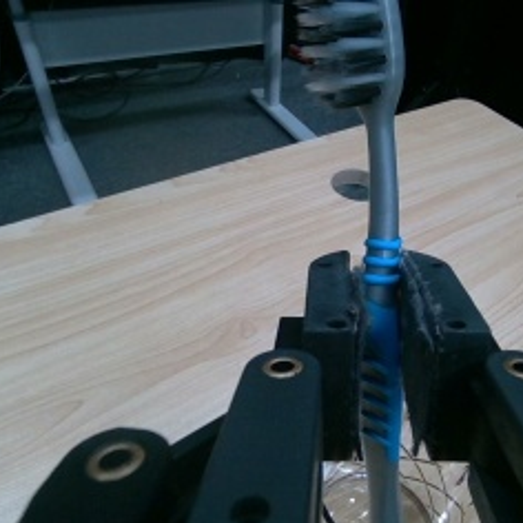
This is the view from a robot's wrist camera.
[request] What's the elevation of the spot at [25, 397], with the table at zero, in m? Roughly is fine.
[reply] Its height is 0.00 m.
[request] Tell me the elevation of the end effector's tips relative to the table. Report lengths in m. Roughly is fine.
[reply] I'd estimate 0.18 m.
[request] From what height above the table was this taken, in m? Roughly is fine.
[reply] It's 0.26 m up.
